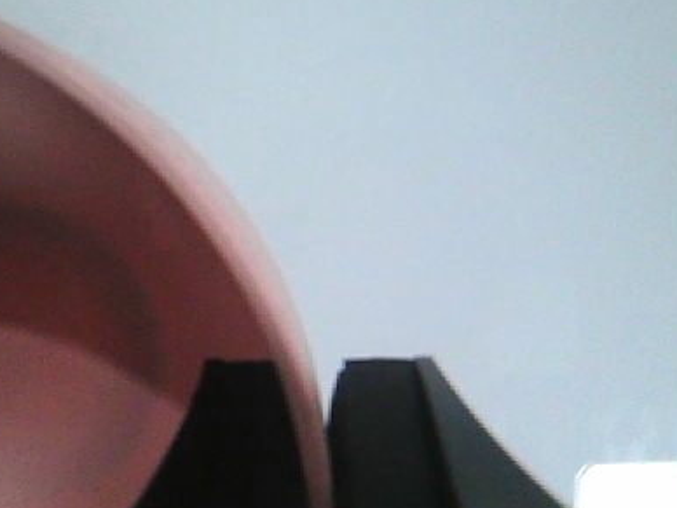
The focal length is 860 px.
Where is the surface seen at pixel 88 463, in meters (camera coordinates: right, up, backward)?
(-0.045, -0.038, -0.158)

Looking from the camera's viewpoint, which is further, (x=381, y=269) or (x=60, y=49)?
(x=381, y=269)

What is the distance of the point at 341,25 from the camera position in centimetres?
34.1

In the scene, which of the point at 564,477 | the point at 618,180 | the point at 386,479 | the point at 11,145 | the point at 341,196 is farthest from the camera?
the point at 618,180

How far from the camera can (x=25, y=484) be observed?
156 millimetres

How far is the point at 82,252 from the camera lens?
160 mm

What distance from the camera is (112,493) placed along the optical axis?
157 millimetres

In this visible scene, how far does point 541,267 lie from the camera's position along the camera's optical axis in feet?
1.230

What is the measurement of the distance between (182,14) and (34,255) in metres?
0.178

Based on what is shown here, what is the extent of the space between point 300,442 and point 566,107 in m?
0.325

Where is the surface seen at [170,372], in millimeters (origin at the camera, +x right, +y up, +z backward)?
(-32, -22, -163)

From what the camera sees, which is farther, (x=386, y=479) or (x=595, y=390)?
(x=595, y=390)

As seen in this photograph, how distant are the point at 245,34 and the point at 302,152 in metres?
0.051

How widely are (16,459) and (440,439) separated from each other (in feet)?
0.315

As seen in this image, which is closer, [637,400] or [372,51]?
[372,51]

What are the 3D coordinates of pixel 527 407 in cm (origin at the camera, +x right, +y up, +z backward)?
(7.8, -6.3, -36.6)

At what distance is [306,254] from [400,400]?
0.746 feet

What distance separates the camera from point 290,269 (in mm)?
326

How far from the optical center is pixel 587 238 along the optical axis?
0.386 m

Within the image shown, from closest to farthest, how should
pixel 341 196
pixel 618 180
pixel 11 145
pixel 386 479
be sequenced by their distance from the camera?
pixel 386 479
pixel 11 145
pixel 341 196
pixel 618 180

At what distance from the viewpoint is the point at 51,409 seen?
6.21 inches

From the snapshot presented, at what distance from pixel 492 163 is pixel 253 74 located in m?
0.112

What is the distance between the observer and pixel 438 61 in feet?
1.181
